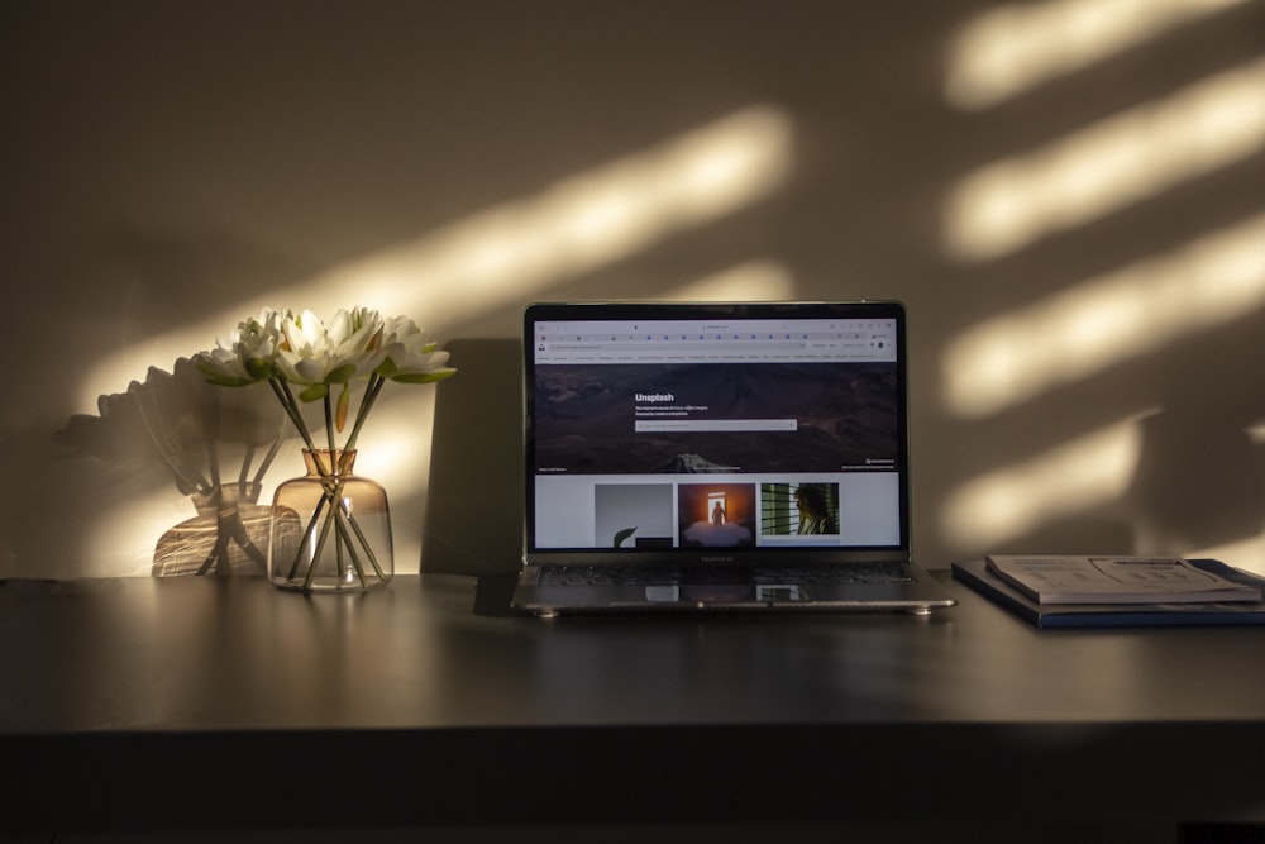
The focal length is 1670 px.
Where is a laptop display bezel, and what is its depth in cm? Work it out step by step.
Position in the image: (728, 315)
Endpoints: (523, 414), (906, 444)
Apparent size = √((906 - 523)² + (444 - 414)²) = 384 px
Actual size ≈ 30.3 cm
Depth = focal length · actual size / apparent size = 1670 · 30.3 / 384 = 131.8 cm
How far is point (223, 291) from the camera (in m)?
1.39
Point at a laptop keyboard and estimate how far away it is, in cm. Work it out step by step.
Position in the image: (724, 573)
Endpoints: (542, 576), (908, 573)
Apparent size = √((908 - 542)² + (576 - 573)²) = 366 px
Actual size ≈ 28.0 cm
Depth = focal length · actual size / apparent size = 1670 · 28.0 / 366 = 127.8 cm
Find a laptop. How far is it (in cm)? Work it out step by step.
Position in the image: (716, 461)
Endpoints: (526, 449), (906, 468)
Apparent size = √((906 - 526)² + (468 - 449)²) = 380 px
Actual size ≈ 29.8 cm
Depth = focal length · actual size / apparent size = 1670 · 29.8 / 380 = 131.0 cm
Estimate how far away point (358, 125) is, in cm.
138.7
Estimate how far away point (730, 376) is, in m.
1.32
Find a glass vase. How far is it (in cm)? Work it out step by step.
Position in the image: (330, 528)
Endpoints: (329, 591), (330, 449)
Apparent size = √((330 - 329)² + (591 - 449)²) = 142 px
Actual size ≈ 11.1 cm
Depth = focal length · actual size / apparent size = 1670 · 11.1 / 142 = 130.5 cm
